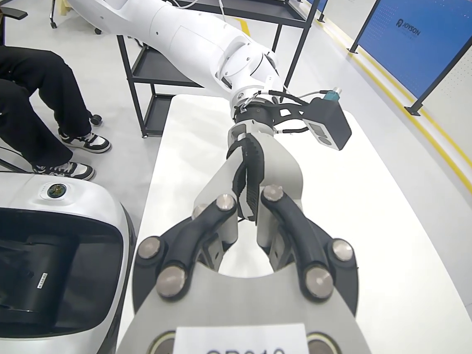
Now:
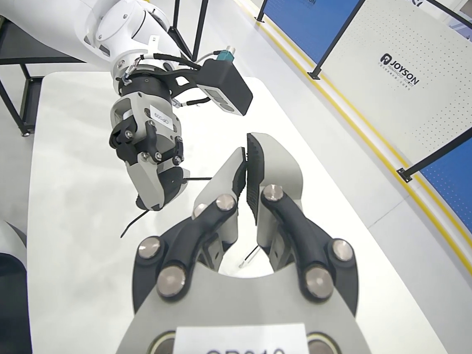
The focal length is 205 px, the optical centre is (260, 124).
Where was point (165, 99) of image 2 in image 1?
[269, 126]
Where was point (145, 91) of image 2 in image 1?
[256, 119]
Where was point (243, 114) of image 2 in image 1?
[339, 148]
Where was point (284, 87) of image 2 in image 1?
[374, 121]
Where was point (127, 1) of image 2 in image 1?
[250, 46]
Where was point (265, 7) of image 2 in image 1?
[360, 38]
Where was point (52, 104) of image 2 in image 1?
[176, 118]
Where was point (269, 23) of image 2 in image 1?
[363, 54]
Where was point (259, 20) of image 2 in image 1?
[352, 52]
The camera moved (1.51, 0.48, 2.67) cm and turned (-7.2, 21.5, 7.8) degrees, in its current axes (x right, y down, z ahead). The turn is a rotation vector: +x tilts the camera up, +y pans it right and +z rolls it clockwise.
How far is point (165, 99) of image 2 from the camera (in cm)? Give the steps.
In image 1: (269, 126)
Lens distortion: small
Corrected for the turn = (269, 126) rotated by (7.2, -21.5, -7.8) degrees = (188, 103)
Parallax in x = 188 - 165 = 23 px
Pixels from centre = 188 - 260 = -72 px
Depth = (focal length · move right - pixels from centre · move ahead) / parallax = (205 · 1.51 - (-72) · 2.67) / 23 = (309.55 - (-192.24)) / 23 = 501.79 / 23 = 21.8 cm
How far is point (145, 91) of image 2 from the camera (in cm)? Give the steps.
In image 1: (256, 119)
Lens distortion: small
Corrected for the turn = (256, 119) rotated by (7.2, -21.5, -7.8) degrees = (172, 98)
Parallax in x = 172 - 145 = 27 px
Pixels from centre = 172 - 260 = -88 px
Depth = (focal length · move right - pixels from centre · move ahead) / parallax = (205 · 1.51 - (-88) · 2.67) / 27 = (309.55 - (-234.96)) / 27 = 544.51 / 27 = 20.2 cm
